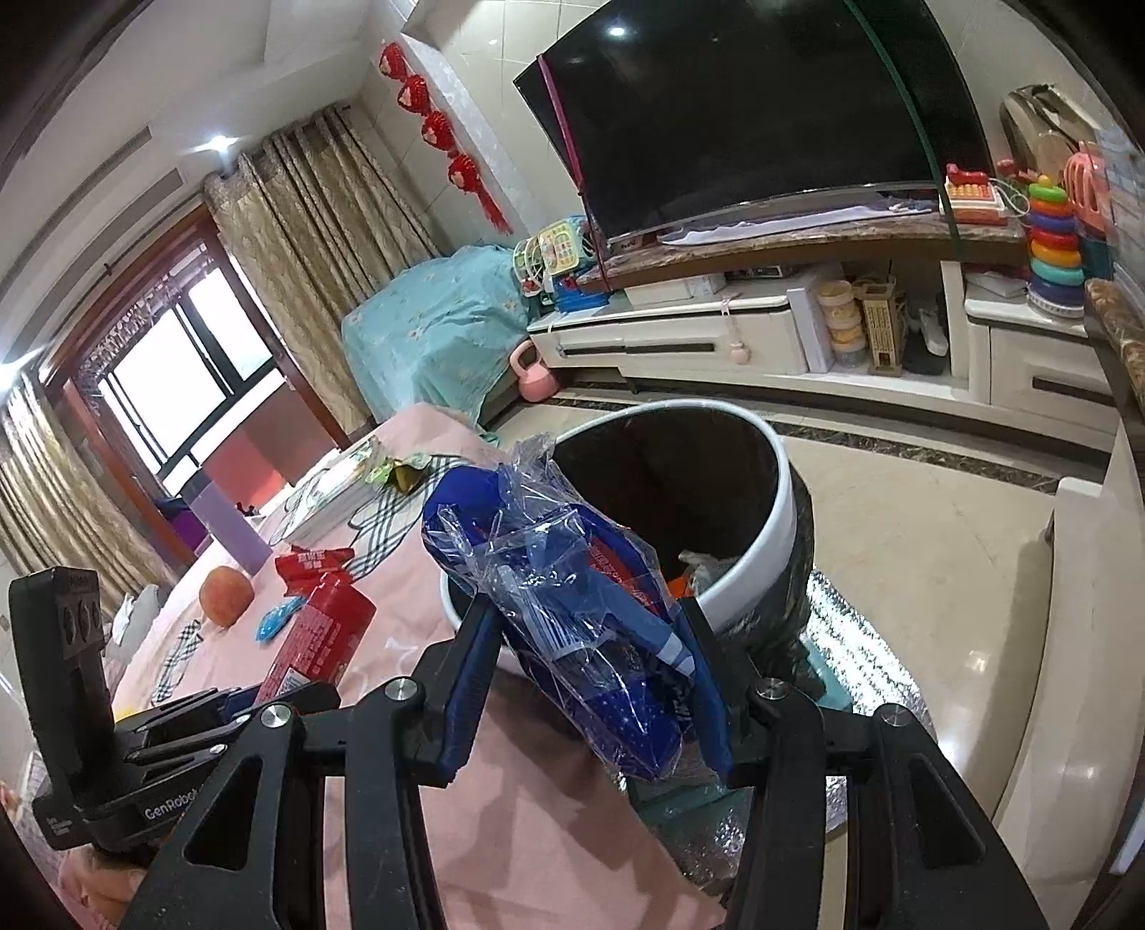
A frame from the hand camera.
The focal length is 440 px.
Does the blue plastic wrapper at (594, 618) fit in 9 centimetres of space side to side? Yes.
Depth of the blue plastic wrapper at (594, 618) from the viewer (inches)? The camera is 3.7 inches from the blue plastic wrapper at (594, 618).
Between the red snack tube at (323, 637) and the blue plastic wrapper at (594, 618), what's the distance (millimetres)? They're about 147 millimetres apart.
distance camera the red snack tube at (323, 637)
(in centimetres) About 16.9 centimetres from the camera.
